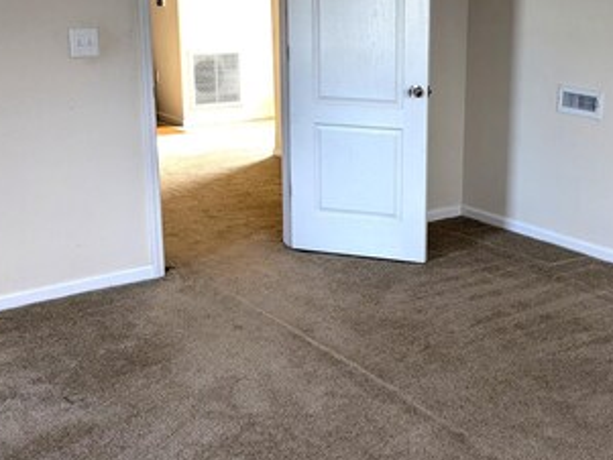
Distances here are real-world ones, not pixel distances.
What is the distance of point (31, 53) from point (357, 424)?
2121 millimetres

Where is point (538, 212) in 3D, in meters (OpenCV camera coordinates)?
(1.30, -0.10, 4.67)

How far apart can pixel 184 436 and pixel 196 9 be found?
5.88 m

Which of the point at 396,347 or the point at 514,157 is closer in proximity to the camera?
the point at 396,347

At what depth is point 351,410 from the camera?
2.88 m

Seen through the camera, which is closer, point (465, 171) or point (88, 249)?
point (88, 249)

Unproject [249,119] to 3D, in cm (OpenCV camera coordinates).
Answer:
(-55, -111, 855)

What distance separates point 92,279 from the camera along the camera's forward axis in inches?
161

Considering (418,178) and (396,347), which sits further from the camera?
(418,178)

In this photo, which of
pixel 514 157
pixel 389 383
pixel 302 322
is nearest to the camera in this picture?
pixel 389 383

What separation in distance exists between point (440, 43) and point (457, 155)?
2.28 feet

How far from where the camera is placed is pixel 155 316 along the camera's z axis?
3.76 metres

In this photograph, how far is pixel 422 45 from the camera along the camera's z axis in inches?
158

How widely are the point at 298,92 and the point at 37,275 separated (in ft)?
4.93

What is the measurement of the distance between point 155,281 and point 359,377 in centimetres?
144

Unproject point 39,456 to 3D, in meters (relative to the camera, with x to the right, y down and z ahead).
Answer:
(-0.79, 0.68, 2.70)

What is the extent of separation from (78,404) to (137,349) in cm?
45

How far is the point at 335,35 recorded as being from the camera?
4.18m

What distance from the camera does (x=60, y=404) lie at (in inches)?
119

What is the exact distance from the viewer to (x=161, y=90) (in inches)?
336

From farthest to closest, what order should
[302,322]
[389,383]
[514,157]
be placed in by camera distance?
[514,157]
[302,322]
[389,383]

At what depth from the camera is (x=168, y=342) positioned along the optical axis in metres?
3.48

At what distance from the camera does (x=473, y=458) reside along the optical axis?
256 cm
